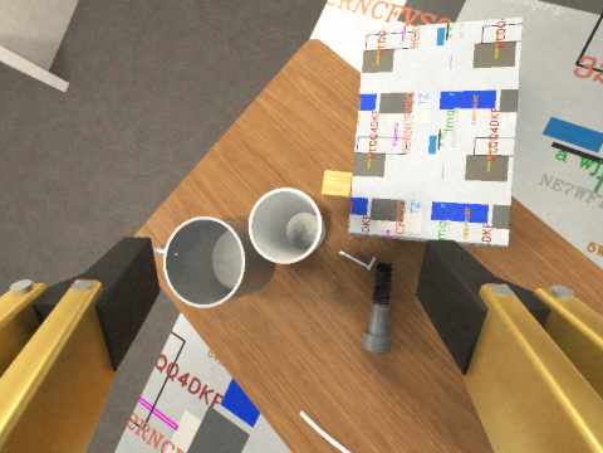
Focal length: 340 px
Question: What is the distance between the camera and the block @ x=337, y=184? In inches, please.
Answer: About 15.8 in

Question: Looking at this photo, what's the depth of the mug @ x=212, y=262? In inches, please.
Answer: About 17.7 in

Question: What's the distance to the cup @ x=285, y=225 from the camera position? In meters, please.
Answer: About 0.426 m

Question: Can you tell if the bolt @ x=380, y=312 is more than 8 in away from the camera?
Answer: Yes

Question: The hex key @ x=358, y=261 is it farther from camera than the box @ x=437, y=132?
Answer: Yes

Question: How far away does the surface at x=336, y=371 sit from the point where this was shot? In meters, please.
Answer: About 0.410 m

